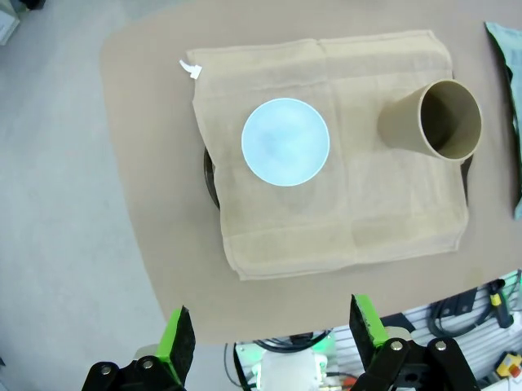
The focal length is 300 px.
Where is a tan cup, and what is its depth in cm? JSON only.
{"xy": [441, 120], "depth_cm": 32.3}
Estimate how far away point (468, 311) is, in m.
0.608
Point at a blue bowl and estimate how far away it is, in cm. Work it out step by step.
Location: (285, 140)
Edge pixels: (241, 142), (329, 142)
Span in the image = 329 − 241 = 88 px
True span ≈ 11.5 cm
Depth = focal length × true span / span in the image = 300 × 11.5 / 88 = 39.2 cm
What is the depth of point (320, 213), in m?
0.439
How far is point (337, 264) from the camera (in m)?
0.452
